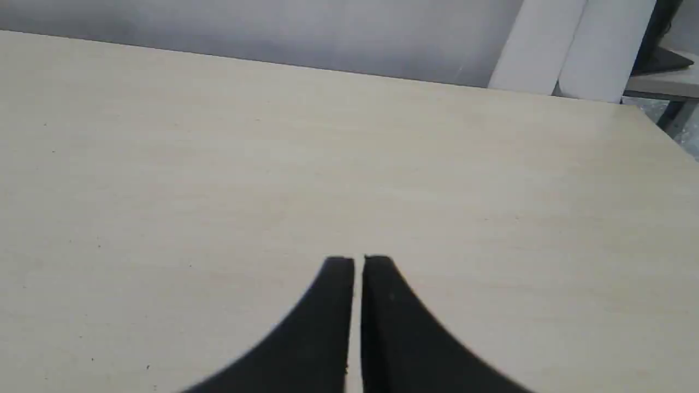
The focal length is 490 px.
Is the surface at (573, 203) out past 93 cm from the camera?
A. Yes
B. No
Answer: B. No
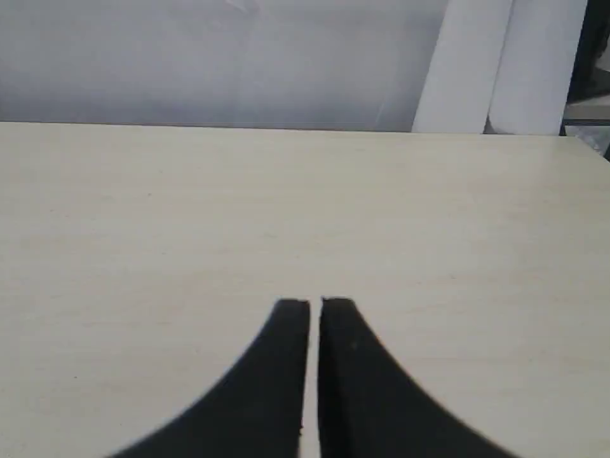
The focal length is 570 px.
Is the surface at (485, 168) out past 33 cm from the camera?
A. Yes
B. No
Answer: A. Yes
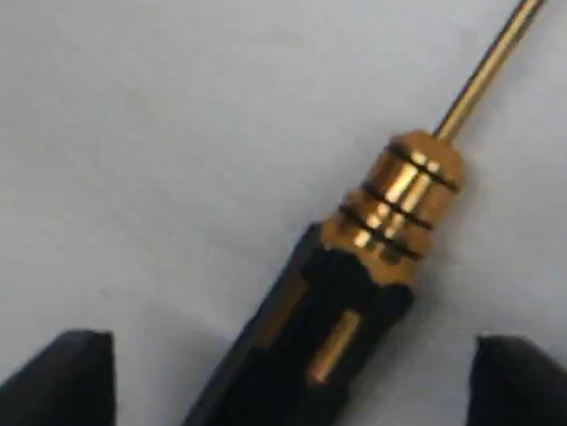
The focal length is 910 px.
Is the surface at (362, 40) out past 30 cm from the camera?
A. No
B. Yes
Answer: A. No
